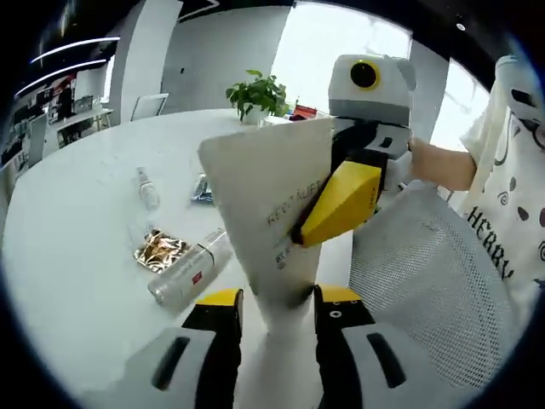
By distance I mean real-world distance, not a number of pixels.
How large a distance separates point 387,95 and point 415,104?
101.50 inches

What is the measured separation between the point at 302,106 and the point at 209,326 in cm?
179.8

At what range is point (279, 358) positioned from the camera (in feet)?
0.427

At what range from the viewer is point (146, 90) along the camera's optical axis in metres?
1.773

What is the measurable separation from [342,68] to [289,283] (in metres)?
0.169

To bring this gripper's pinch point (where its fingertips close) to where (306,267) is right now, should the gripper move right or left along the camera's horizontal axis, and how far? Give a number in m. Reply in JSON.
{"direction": "right", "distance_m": 0.019}

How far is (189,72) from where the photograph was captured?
7.439 ft

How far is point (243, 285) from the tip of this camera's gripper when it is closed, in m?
0.093

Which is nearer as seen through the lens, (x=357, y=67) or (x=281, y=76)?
(x=357, y=67)

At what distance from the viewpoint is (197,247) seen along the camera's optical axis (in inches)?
7.49

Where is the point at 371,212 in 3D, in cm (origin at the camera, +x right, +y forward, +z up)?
(4.8, 8.2, -0.4)

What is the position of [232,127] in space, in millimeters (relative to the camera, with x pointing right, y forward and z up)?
(-224, 835, 388)

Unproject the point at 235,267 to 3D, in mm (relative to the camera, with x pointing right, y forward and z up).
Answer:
(-52, 215, -81)

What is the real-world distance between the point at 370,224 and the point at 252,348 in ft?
0.926

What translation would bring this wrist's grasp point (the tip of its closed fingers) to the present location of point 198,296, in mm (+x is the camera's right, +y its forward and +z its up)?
(-84, 44, -53)

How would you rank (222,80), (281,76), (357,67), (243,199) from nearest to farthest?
(243,199), (357,67), (281,76), (222,80)

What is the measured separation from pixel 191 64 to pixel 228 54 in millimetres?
774

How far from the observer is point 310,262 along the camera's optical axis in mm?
97

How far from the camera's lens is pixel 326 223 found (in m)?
0.068

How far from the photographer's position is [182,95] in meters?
2.512

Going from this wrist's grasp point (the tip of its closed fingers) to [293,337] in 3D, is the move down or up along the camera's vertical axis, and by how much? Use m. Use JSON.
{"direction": "down", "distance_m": 0.091}

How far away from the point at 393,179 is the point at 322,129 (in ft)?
0.184

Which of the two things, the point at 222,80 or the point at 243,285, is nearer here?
the point at 243,285

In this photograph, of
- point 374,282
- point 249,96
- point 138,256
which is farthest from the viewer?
point 249,96

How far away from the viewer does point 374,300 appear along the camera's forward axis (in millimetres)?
207

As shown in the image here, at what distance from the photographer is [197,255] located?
181 millimetres

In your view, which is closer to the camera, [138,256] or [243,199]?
[243,199]
